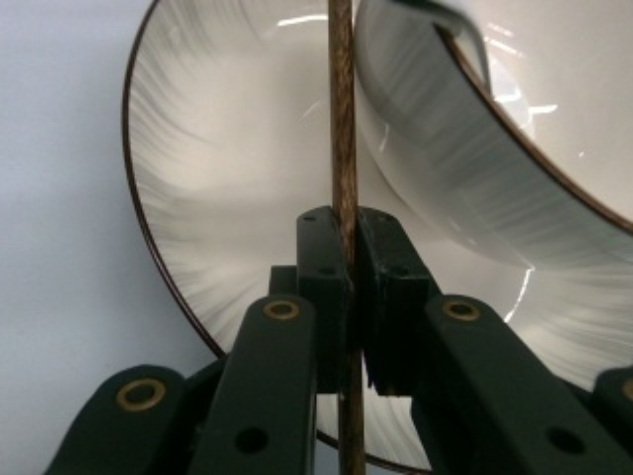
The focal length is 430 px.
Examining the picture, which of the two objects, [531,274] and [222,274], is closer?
[222,274]

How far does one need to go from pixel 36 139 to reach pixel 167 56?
0.148 feet

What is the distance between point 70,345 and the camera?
0.355 ft

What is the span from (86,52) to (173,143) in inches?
1.89

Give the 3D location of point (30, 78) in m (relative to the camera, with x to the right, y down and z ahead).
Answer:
(-0.086, -0.048, 0.125)

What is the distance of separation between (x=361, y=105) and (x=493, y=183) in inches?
1.42

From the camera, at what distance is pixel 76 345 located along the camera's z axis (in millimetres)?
109

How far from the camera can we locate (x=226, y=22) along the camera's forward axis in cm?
14.0

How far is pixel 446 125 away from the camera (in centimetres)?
9.0

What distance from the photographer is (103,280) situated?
116 mm

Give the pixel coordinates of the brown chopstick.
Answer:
(341, 109)

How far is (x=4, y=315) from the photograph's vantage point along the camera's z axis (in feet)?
0.344

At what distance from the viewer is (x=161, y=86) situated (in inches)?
4.61

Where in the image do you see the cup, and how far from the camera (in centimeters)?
[515, 139], 8.0 centimeters

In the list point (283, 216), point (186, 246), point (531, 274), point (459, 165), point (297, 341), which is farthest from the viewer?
point (531, 274)

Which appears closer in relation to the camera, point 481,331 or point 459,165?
point 481,331

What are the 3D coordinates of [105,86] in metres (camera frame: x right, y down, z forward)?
(-0.067, -0.048, 0.133)

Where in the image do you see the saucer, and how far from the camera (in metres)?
(208,179), 0.129 metres

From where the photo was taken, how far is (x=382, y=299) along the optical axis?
77mm

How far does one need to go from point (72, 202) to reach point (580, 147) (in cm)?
16.5
